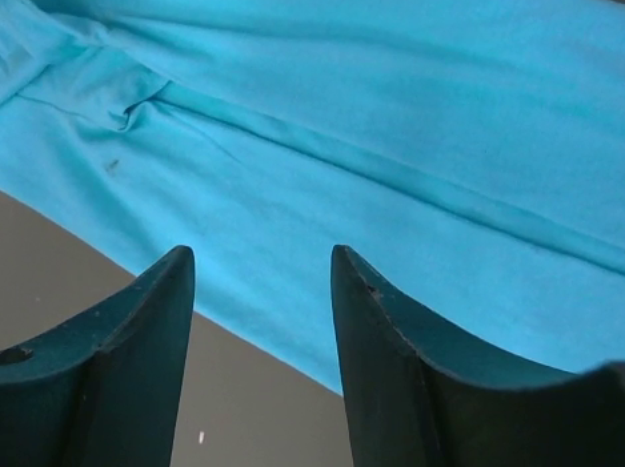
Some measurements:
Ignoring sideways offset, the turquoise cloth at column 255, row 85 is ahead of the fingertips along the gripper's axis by 5.0 inches.
